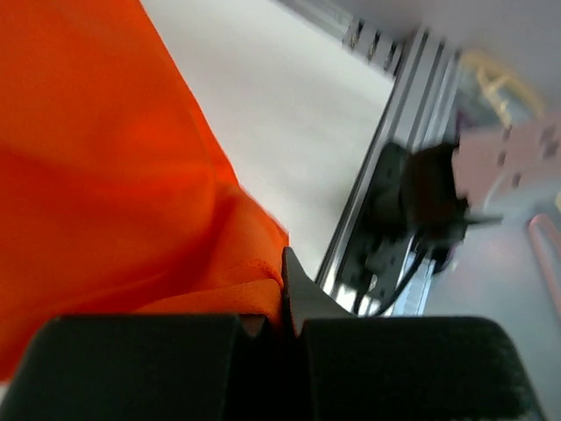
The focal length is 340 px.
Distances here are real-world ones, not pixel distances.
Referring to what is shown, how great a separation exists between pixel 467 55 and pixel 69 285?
1.931 ft

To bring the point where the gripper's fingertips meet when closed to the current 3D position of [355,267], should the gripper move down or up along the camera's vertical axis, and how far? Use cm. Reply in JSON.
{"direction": "down", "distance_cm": 4.4}

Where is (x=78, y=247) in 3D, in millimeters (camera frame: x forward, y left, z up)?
(173, 105, -18)

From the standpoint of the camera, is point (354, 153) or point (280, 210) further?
point (354, 153)

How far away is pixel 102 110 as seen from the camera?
196mm

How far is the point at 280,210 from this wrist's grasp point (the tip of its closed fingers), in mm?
234

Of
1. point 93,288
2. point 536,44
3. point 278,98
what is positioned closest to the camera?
point 93,288

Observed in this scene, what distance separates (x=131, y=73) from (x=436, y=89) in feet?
1.432

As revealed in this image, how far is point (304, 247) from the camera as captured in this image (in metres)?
0.381

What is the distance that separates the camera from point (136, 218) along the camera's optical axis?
0.182 m

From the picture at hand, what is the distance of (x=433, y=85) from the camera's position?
0.493m

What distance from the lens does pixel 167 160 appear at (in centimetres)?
19.8

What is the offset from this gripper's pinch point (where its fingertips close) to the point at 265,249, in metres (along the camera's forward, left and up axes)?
(-0.022, 0.005, 0.004)

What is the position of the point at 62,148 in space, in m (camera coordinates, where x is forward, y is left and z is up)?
(0.184, 0.120, 0.035)

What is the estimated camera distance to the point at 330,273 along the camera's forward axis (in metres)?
0.380

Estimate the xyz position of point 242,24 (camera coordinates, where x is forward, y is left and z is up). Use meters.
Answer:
(0.423, 0.051, 0.234)

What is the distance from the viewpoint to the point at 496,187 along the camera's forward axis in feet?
0.784

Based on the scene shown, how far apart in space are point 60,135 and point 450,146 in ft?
0.885

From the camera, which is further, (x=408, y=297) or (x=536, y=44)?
(x=536, y=44)

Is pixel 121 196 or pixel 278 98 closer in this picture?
pixel 121 196

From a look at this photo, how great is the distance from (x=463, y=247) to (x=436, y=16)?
1.094 feet

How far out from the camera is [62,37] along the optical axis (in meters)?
0.194

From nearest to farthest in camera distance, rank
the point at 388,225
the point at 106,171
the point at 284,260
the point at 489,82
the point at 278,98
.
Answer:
the point at 284,260 < the point at 106,171 < the point at 388,225 < the point at 278,98 < the point at 489,82

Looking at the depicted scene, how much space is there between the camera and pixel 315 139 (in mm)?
416

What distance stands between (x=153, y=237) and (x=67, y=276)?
0.145 ft

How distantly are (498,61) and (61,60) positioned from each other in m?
0.573

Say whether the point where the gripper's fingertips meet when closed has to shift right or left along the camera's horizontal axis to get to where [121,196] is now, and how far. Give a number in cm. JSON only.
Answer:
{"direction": "left", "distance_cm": 8.7}
